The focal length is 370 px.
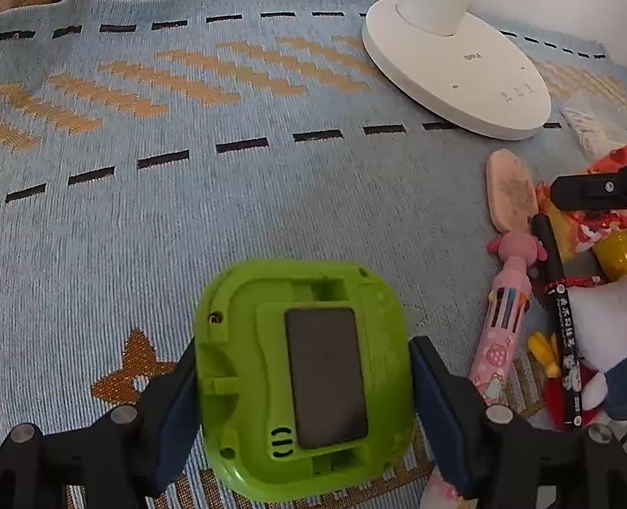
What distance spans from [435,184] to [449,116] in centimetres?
5.1

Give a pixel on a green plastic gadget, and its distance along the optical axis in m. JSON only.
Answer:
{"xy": [303, 373], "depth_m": 0.091}

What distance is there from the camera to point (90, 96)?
0.579 feet

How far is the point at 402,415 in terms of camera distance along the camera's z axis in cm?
9.8

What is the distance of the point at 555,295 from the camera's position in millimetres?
155

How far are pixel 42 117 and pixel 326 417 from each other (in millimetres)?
221

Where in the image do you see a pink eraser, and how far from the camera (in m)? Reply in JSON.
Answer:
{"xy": [508, 190], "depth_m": 0.184}

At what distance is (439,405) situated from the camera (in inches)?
3.34

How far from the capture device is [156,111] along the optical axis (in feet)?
0.586

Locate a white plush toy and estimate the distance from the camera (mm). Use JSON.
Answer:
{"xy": [612, 331], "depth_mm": 133}

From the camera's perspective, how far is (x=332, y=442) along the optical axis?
87mm

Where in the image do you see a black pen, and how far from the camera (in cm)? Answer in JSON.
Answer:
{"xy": [558, 307], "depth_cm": 15.2}

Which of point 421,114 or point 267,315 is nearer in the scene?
point 267,315

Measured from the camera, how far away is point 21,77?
0.511 ft

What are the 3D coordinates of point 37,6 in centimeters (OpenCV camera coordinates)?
(-15.3, -13.7, 12.5)

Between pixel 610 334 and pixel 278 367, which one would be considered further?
pixel 610 334

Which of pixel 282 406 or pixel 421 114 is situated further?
pixel 421 114

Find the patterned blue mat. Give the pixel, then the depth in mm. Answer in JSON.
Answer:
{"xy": [153, 217], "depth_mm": 155}

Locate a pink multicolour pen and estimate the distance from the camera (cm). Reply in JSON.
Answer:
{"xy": [501, 331], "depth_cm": 14.4}

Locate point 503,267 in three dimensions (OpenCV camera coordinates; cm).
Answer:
(9.4, 0.7, 16.6)

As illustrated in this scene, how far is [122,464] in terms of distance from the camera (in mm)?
58

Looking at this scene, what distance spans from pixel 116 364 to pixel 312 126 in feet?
0.496

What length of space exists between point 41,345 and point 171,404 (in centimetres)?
9.4
